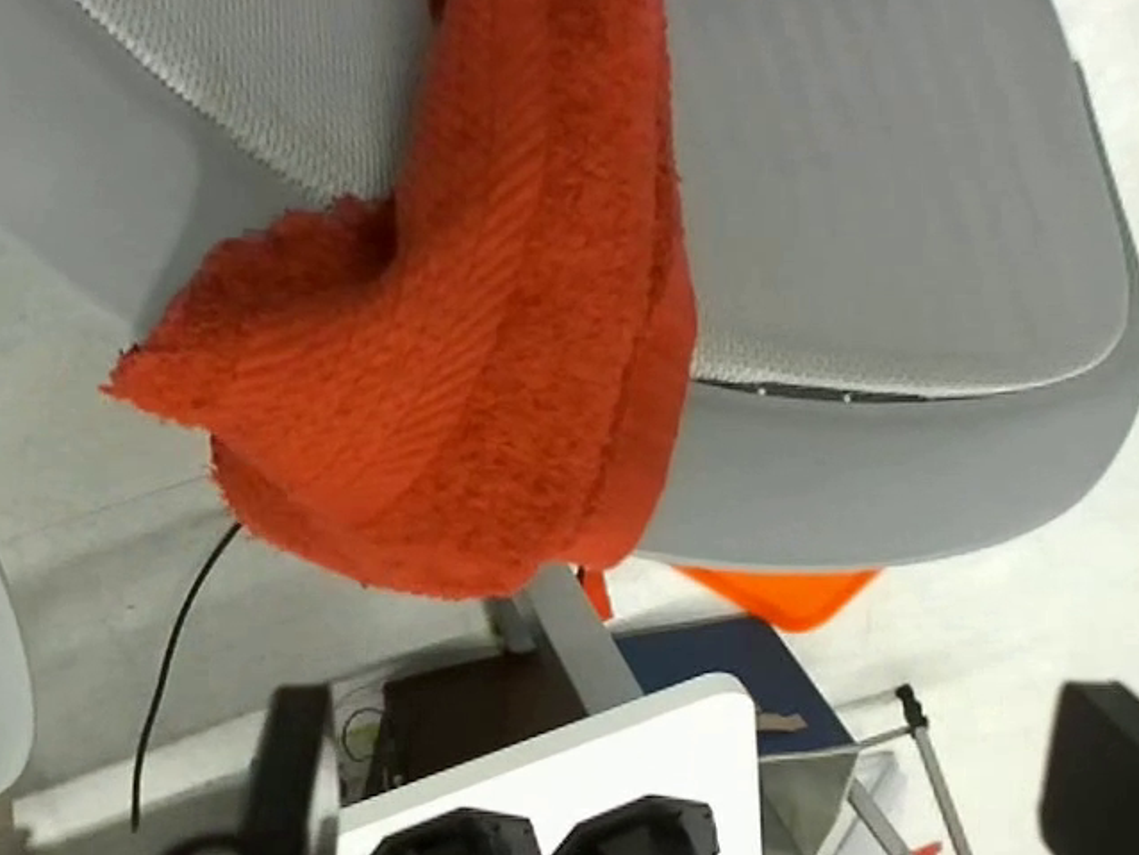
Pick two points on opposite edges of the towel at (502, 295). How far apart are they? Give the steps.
Actual size ≈ 14.0 cm
Opposite edges: (296, 555), (670, 84)
Size in pixels = √((670 - 296)² + (555 - 84)²) = 601 px
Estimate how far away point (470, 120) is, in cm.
27.8
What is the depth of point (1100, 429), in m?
0.40
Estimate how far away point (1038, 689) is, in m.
2.11
